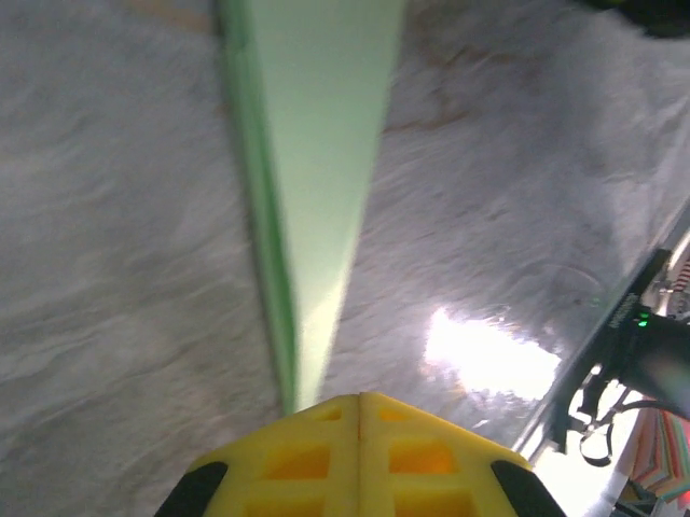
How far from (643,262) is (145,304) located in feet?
1.266

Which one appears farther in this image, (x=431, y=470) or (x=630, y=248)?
(x=630, y=248)

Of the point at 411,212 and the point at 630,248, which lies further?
the point at 630,248

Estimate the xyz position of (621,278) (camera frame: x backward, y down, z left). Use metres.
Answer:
(-0.307, 0.014, -0.199)

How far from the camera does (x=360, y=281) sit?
112 millimetres

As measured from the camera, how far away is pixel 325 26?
0.083m

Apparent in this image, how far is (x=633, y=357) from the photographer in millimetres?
309

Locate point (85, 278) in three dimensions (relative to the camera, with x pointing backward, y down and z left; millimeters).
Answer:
(-67, 3, 42)

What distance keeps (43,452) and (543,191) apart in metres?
0.177

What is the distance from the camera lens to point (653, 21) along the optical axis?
9.2 cm

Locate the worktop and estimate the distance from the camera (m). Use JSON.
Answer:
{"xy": [129, 323], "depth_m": 0.073}

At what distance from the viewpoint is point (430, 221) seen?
0.126 meters

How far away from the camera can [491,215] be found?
0.149 m

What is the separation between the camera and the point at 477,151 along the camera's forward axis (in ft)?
0.433

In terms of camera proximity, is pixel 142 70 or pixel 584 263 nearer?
pixel 142 70

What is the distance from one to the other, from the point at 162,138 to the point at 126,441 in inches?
2.22

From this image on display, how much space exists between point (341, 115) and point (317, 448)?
0.218 feet

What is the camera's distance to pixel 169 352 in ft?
0.263
